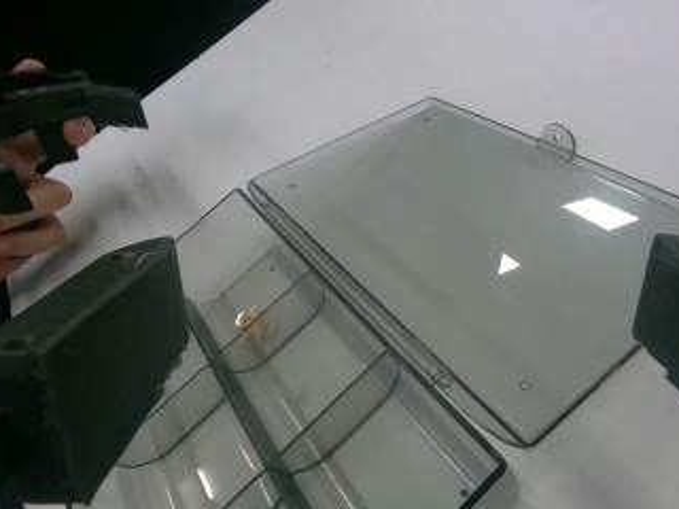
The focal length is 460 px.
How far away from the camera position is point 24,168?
33.5 centimetres

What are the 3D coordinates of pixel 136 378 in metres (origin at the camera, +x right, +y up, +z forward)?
(-0.032, -0.020, 0.075)

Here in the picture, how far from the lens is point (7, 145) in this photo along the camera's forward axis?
32.3 cm

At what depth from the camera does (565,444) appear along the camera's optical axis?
0.15 meters

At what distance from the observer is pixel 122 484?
0.722ft

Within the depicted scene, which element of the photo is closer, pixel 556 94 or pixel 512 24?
pixel 556 94

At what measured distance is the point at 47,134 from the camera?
316mm

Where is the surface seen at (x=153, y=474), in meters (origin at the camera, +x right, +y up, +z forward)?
(-0.083, -0.099, 0.213)

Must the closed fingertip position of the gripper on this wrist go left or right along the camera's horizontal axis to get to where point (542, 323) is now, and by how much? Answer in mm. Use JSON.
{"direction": "right", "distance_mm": 61}

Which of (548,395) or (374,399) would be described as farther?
(374,399)

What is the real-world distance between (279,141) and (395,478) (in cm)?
24.0

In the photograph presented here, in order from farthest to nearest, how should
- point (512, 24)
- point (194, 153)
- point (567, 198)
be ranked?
point (194, 153) > point (512, 24) > point (567, 198)

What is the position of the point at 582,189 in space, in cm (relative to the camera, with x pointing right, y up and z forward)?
(11.0, 2.9, 19.9)

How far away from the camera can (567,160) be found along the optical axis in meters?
0.21

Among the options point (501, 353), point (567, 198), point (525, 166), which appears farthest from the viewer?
point (525, 166)

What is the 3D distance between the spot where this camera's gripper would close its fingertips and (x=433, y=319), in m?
0.09

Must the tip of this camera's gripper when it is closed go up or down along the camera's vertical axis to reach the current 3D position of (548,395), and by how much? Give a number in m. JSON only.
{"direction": "down", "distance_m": 0.044}

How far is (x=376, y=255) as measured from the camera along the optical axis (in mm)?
231

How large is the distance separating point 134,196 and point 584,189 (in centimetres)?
32.3

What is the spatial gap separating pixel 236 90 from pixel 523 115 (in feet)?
0.84

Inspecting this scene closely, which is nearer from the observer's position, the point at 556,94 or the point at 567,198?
the point at 567,198

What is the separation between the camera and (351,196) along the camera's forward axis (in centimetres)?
26.4

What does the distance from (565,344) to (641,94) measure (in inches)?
5.45

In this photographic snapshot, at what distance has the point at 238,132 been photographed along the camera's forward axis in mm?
362

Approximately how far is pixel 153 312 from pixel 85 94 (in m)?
0.28

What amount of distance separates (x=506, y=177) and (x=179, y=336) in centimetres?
18.3

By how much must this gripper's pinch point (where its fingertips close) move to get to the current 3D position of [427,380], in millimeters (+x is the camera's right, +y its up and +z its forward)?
(9, -32, 26)
